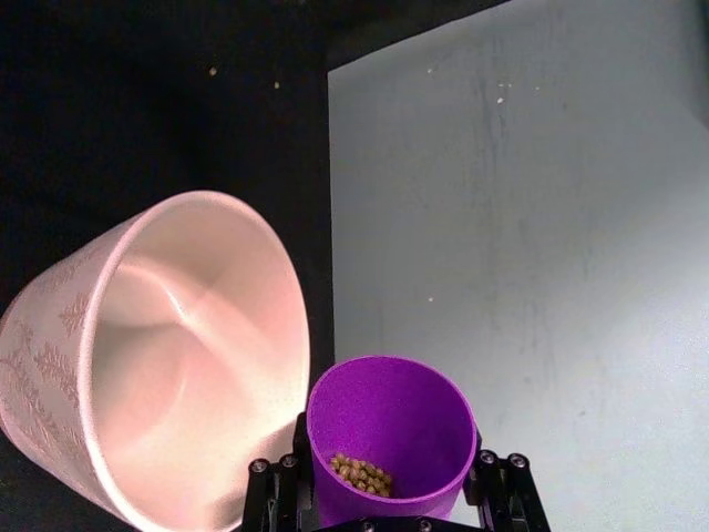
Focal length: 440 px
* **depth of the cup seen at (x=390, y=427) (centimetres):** 16.7
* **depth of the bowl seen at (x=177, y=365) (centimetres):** 23.7
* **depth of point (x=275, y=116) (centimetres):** 38.5
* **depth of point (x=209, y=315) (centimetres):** 24.3
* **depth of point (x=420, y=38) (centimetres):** 79.9
